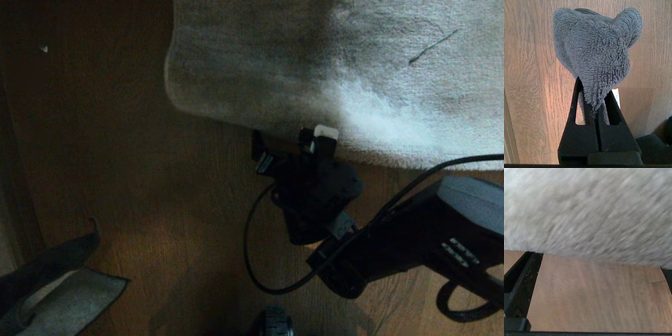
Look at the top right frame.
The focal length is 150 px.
So how far away from us is point [507, 18] in this picture? Use a full sentence. From the viewpoint of this photo, point [507, 18] is 15.8 inches away.
Which is the closer of the two, point [529, 139] or point [512, 24]? Use a full sentence. Of point [529, 139] and point [512, 24], the shallower in depth is point [512, 24].
What's the distance from my viewpoint to point [568, 103]? Use a full sentence. Point [568, 103] lies at roughly 20.2 inches from the camera.
